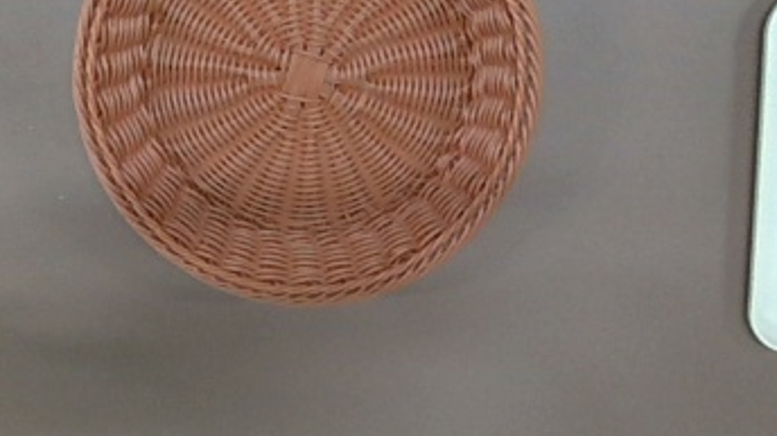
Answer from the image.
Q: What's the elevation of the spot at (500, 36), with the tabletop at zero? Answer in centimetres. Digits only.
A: 4.2
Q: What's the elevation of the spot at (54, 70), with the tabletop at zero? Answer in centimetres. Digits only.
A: 0.0
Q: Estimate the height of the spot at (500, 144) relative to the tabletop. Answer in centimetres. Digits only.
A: 5.3
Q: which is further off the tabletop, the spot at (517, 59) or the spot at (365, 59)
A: spot at (517, 59)
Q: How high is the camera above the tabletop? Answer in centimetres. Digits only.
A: 60.6
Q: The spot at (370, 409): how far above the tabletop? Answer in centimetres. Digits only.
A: 0.0
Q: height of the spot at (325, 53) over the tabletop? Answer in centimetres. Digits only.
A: 1.6
